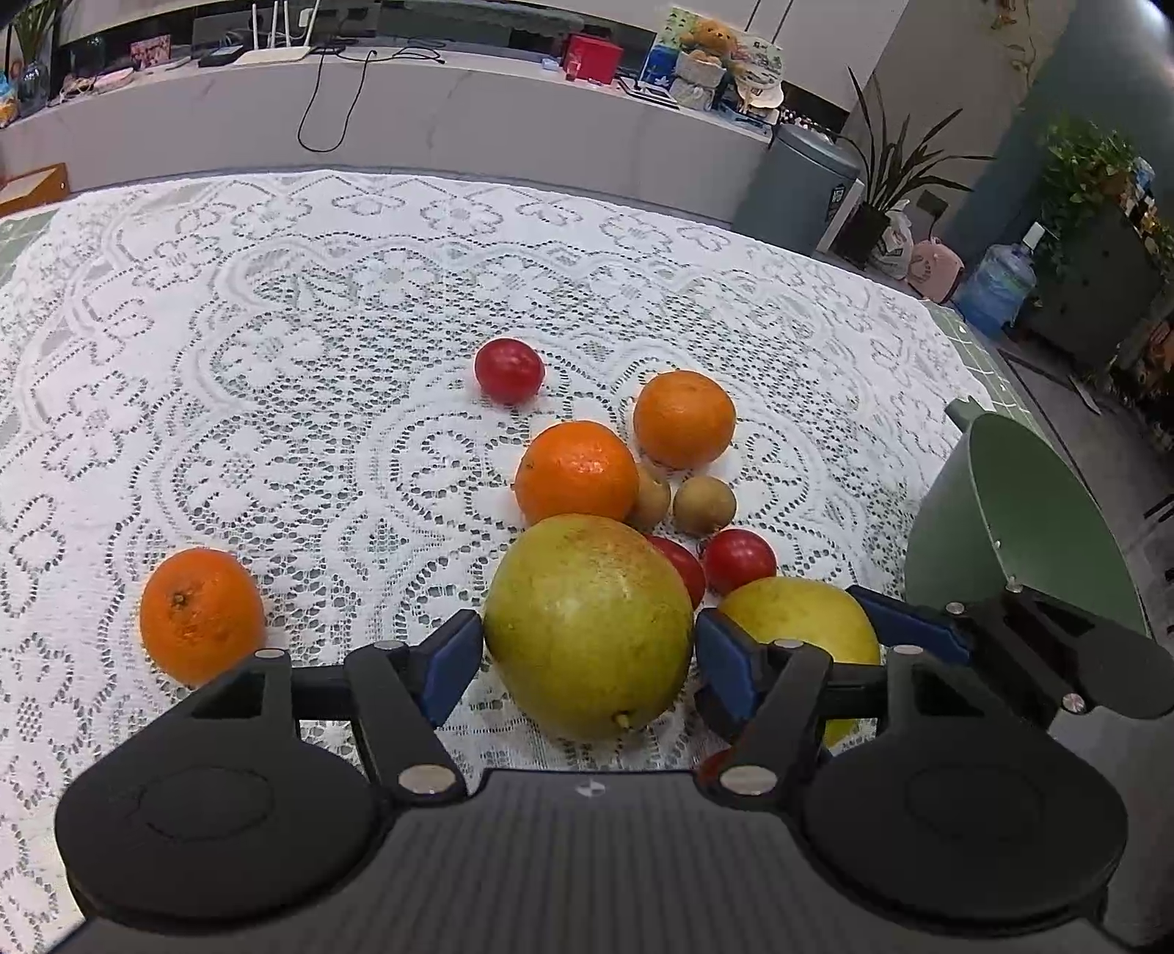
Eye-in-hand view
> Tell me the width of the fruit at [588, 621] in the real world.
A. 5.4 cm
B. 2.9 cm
A
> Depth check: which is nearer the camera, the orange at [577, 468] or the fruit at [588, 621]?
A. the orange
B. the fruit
B
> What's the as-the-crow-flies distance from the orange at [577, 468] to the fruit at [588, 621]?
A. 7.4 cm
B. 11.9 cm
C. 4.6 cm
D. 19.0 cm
A
